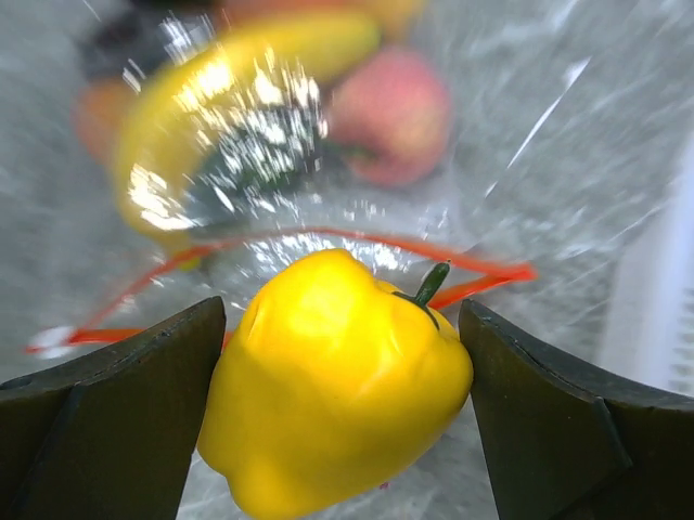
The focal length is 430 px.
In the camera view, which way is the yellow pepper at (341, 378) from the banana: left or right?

right

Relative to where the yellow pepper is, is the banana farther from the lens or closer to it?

farther

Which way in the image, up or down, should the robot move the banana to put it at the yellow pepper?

down

